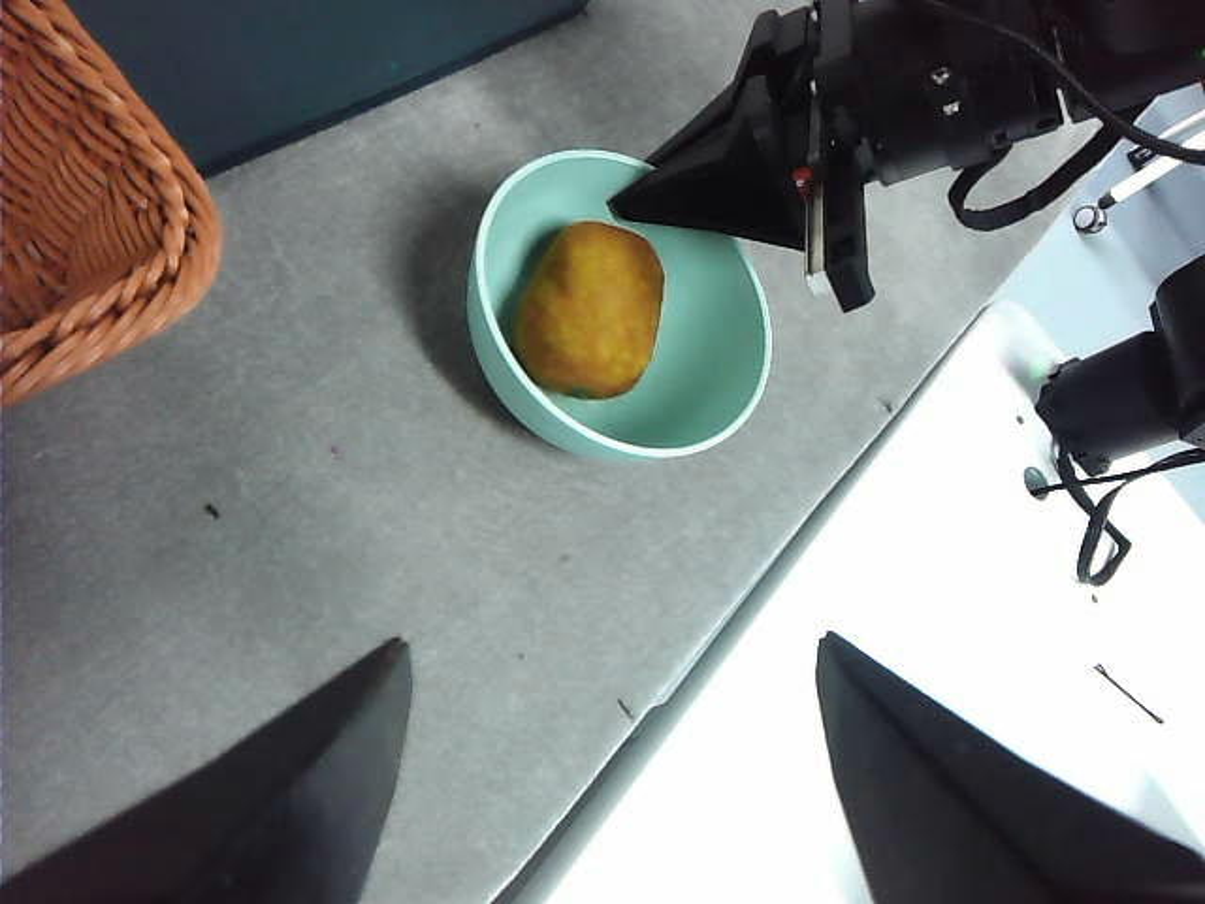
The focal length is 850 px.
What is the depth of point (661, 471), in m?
0.361
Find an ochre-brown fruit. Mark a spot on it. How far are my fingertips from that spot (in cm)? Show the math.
Where the fingertips would meet: at (623, 658), depth: about 12.3 cm
Ochre-brown fruit: at (588, 307), depth: about 31.3 cm
Forward = object depth - fingertip depth = 31.3 - 12.3 = 19.0 cm
Right of the fingertips: about -1.1 cm
Down from the fingertips: about -8.3 cm
Distance = sqrt(forward^2 + right^2 + down^2) = sqrt(19.0^2 + (-1.1)^2 + (-8.3)^2) = 20.8 cm
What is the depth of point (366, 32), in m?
0.348
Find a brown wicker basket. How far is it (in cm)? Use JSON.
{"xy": [76, 209], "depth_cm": 25.1}
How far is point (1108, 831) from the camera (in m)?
0.073
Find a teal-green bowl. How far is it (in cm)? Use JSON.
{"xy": [725, 387], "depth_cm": 33.4}
